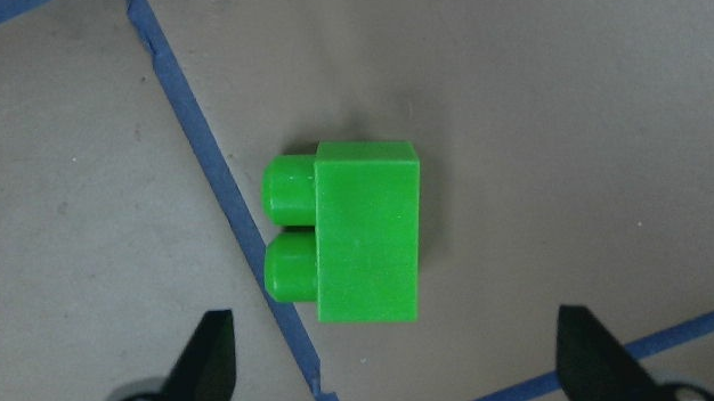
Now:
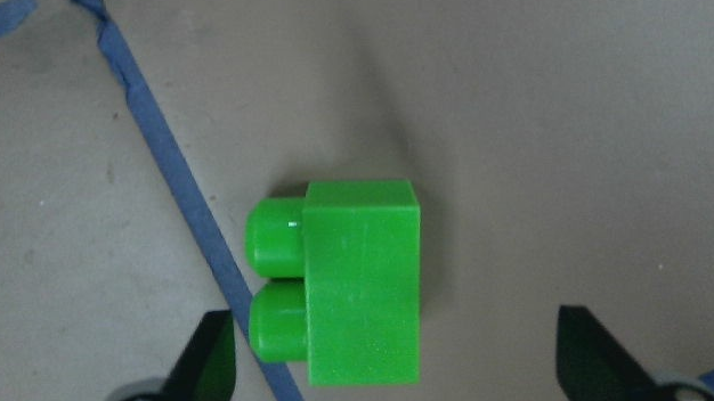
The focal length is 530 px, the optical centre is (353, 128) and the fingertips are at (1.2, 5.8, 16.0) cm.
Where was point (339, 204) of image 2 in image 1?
[347, 160]
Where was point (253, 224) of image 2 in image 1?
[269, 178]
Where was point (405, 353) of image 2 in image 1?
[405, 294]
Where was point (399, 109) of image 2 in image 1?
[402, 76]
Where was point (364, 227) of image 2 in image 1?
[369, 182]
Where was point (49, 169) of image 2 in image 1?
[82, 128]
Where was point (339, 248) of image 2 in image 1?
[346, 200]
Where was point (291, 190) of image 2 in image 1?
[303, 149]
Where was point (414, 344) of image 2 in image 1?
[413, 286]
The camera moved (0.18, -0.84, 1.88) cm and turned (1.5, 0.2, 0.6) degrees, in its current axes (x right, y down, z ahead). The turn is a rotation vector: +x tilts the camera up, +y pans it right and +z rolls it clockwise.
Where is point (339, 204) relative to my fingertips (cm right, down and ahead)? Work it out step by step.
Match in image 1: (347, 160)
Lens distortion: small
Corrected for the turn = (347, 160) rotated by (-1.5, -0.2, -0.6) degrees = (346, 174)
Parallax in y = 174 - 204 = -30 px
Pixels from centre = 174 - 128 = 46 px
Depth = (focal length × move down - pixels from centre × move ahead) / parallax = (530 × (-0.84) - 46 × 1.88) / (-30) = (-445.2 - 86.48) / (-30) = -531.68 / (-30) = 17.7 cm
Right of the camera = (x - centre x) × depth / focal length = (339 - 353) × 17.7 / 530 = -0.5 cm
Down from the camera = (y - centre y) × depth / focal length = (204 - 128) × 17.7 / 530 = 2.5 cm
Offset = (right, down, depth) - fingertips = (-0.5, 2.5, 17.7) - (1.2, 5.8, 16.0) = (-1.7, -3.3, 1.7) cm
Would the fingertips close on that exact spot? no
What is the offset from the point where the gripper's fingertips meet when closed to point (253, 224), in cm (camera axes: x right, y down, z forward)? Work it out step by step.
Match in image 1: (269, 178)
Lens distortion: small
Corrected for the turn = (269, 178) rotated by (-1.5, -0.2, -0.6) degrees = (267, 193)
Parallax in y = 193 - 224 = -31 px
Pixels from centre = 193 - 128 = 65 px
Depth = (focal length × move down - pixels from centre × move ahead) / parallax = (530 × (-0.84) - 65 × 1.88) / (-31) = (-445.2 - 122.2) / (-31) = -567.4 / (-31) = 18.3 cm
Right of the camera = (x - centre x) × depth / focal length = (253 - 353) × 18.3 / 530 = -3.5 cm
Down from the camera = (y - centre y) × depth / focal length = (224 - 128) × 18.3 / 530 = 3.3 cm
Offset = (right, down, depth) - fingertips = (-3.5, 3.3, 18.3) - (1.2, 5.8, 16.0) = (-4.7, -2.5, 2.3) cm
Would the fingertips close on that exact spot? no
